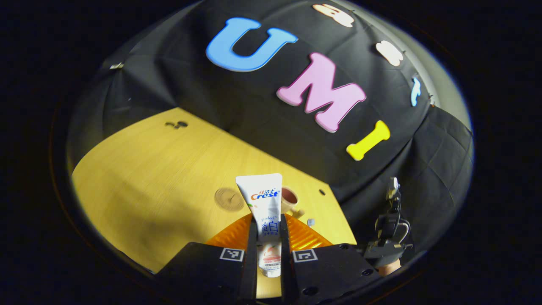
sensor-to-point [182, 129] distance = 48.8 cm
deeper of point [239, 222] and point [197, 127] = Point [197, 127]
farther from viewpoint point [373, 144] vs point [259, 212] = Point [373, 144]
point [239, 222] → point [182, 129] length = 55.5 cm
